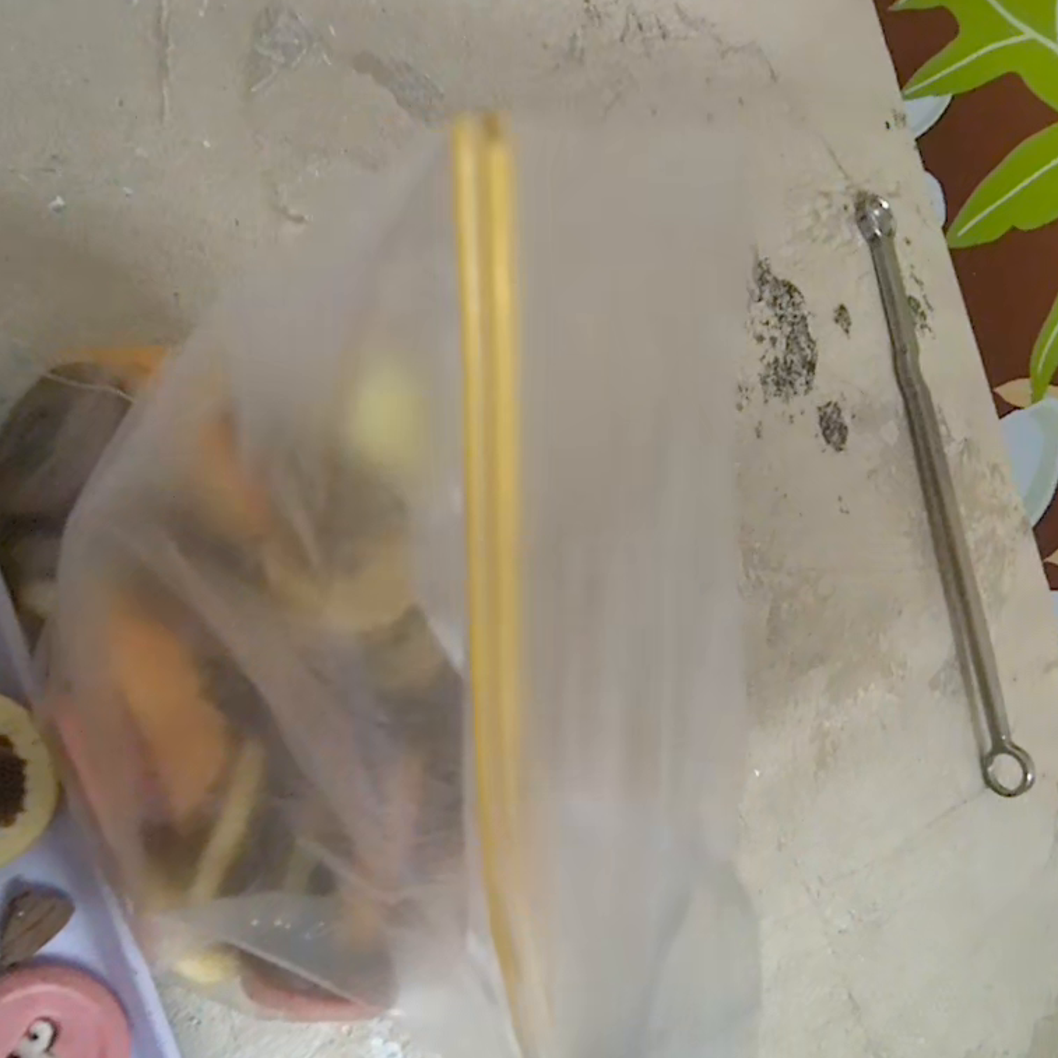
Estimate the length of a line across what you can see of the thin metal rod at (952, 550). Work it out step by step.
Actual span: about 25.0 cm
Edge pixels: (860, 194), (1015, 795)
Span in the image = sqrt((1015 - 860)^2 + (795 - 194)^2) = 621 px
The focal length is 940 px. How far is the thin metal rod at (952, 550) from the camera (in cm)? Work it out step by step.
Distance = focal length * actual span / span in the image = 940 * 25.0 / 621 = 37.8 cm
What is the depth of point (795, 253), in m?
0.37
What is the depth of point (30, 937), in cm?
16.9
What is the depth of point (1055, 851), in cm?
42.1
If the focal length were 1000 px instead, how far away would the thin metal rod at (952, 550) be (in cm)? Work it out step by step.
Distance = focal length * actual span / span in the image = 1000 * 25.0 / 621 = 40.3 cm
